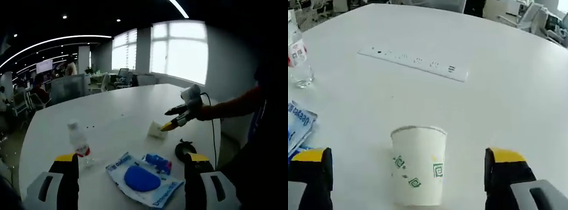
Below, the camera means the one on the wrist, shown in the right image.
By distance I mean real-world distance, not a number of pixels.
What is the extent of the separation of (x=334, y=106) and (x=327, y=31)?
46.3 centimetres

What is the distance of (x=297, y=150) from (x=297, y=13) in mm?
3360

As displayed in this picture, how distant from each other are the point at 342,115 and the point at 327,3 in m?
4.495

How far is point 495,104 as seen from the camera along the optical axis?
304 millimetres

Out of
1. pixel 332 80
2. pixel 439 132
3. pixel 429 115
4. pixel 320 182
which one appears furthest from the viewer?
pixel 332 80

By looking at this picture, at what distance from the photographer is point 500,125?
26.8 centimetres

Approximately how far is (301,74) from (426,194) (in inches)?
13.26

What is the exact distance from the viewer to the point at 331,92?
0.283m

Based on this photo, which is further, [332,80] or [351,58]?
[351,58]

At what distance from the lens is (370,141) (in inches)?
8.88

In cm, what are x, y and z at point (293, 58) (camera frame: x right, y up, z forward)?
(-26.9, 8.5, 22.2)

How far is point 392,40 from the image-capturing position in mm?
464

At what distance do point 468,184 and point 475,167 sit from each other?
0.029 metres

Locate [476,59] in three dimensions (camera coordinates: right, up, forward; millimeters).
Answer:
(139, 121, 416)

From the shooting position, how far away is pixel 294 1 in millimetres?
2490

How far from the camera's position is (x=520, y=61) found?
446 mm

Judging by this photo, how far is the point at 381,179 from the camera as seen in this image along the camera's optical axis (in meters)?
0.188

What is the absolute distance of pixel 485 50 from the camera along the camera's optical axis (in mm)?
465

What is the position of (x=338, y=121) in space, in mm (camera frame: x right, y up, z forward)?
(-151, -34, 241)

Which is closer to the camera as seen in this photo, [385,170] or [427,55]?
[385,170]

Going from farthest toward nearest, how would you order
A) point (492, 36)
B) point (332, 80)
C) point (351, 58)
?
point (492, 36) → point (351, 58) → point (332, 80)

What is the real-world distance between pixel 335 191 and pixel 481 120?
0.257 metres

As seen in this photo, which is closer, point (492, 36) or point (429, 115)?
point (429, 115)
